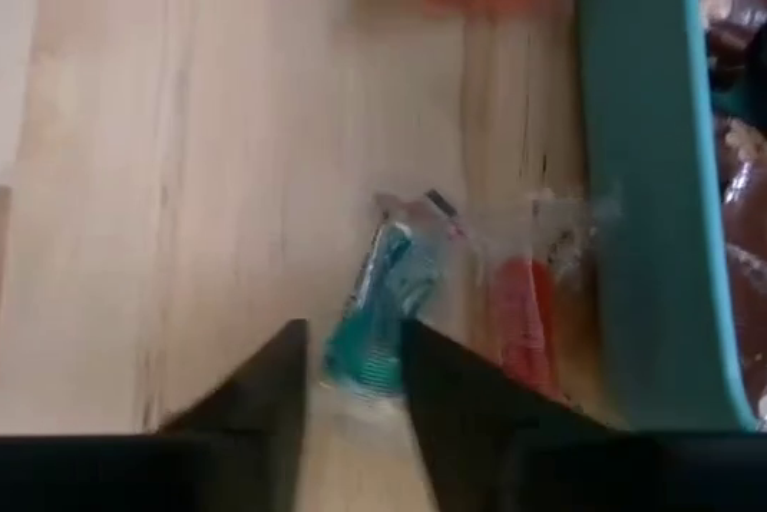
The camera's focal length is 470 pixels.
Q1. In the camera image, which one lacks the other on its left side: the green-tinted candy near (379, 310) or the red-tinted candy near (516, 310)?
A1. The green-tinted candy

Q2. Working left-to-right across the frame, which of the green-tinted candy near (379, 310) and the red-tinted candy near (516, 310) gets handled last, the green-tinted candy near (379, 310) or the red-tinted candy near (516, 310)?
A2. The red-tinted candy

